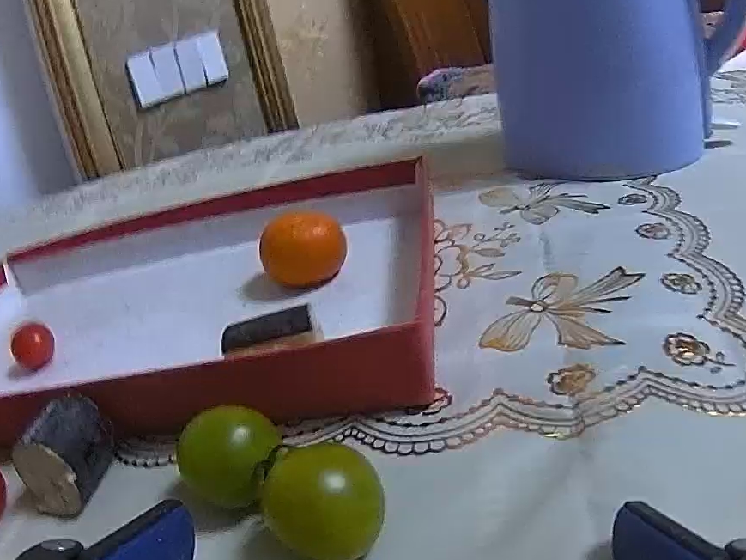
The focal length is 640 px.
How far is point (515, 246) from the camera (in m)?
0.321
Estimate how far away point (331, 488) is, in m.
0.166
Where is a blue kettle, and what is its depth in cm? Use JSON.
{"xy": [603, 63], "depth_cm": 35.5}
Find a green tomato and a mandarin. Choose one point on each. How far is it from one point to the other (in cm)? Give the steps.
Green tomato: at (222, 443), depth ~ 19.0 cm
Mandarin: at (303, 249), depth ~ 30.7 cm
Difference across the image ~ 7.8 cm
Depth difference = 30.7 - 19.0 = 11.7 cm
Distance = sqrt(difference across the image**2 + depth difference**2) = sqrt(7.8**2 + 11.7**2) = 14.1 cm
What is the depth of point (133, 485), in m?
0.221
